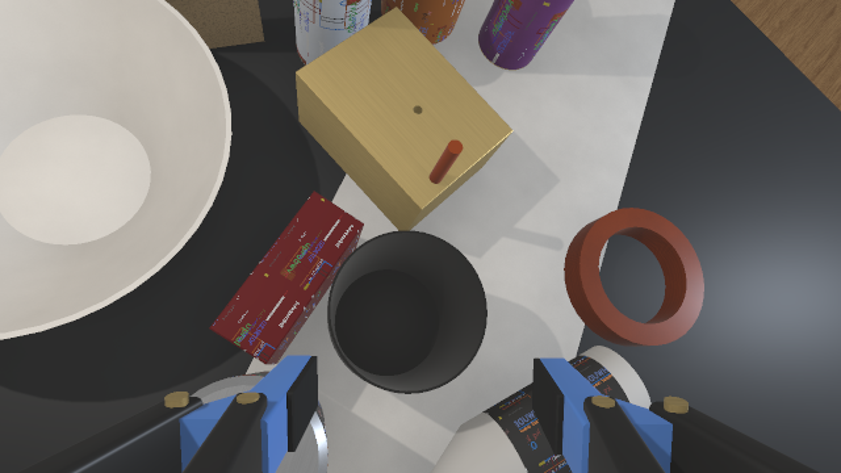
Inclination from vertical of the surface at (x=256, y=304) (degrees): 90
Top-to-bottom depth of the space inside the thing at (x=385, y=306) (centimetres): 8
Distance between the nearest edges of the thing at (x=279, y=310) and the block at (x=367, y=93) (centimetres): 3
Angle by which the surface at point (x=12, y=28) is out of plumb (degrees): 40
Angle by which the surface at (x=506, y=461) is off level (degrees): 11
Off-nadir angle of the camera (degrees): 19
